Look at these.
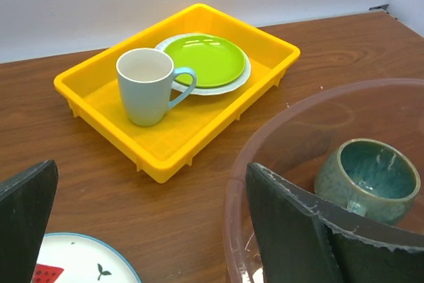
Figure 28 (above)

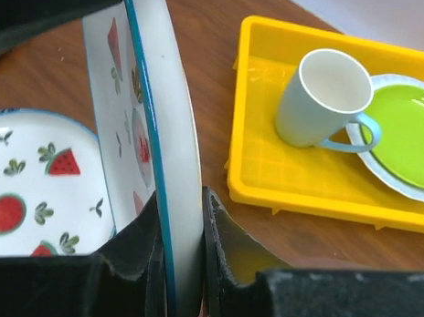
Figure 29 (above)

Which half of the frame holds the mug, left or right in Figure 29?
Right
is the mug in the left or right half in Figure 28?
Left
